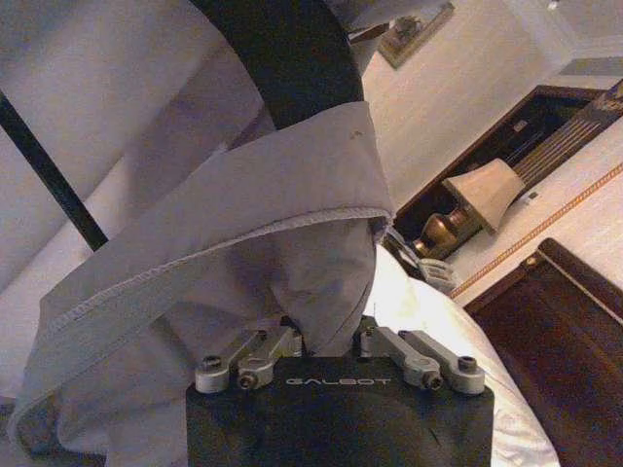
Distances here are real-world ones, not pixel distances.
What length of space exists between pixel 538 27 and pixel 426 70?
90.5 centimetres

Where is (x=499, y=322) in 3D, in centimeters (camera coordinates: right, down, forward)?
(90.7, 40.8, 177.8)

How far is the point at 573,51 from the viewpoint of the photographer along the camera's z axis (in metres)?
3.020

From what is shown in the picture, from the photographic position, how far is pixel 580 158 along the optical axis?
2175mm

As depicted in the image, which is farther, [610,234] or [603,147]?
[603,147]

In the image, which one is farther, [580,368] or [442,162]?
[442,162]

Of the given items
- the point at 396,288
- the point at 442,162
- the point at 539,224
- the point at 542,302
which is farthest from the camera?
the point at 442,162

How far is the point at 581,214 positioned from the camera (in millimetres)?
1891

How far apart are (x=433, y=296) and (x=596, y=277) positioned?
0.641m

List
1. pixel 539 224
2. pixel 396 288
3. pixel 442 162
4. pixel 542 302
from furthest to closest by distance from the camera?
pixel 442 162
pixel 539 224
pixel 542 302
pixel 396 288

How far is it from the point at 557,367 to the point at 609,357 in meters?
0.175

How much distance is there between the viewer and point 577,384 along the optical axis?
1329mm

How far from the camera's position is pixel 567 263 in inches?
65.79

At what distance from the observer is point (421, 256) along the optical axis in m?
2.382

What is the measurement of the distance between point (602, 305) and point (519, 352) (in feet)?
1.173

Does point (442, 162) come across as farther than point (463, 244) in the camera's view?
Yes

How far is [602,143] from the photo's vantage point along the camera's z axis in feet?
6.932

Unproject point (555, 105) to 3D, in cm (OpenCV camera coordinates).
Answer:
(190.3, -99.8, 288.6)

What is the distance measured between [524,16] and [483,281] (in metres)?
2.307

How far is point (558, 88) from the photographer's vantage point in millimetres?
2868

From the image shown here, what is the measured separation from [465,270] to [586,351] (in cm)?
94.3

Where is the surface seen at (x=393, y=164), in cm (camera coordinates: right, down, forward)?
(80.5, -65.6, 352.2)

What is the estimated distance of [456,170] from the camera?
11.073ft
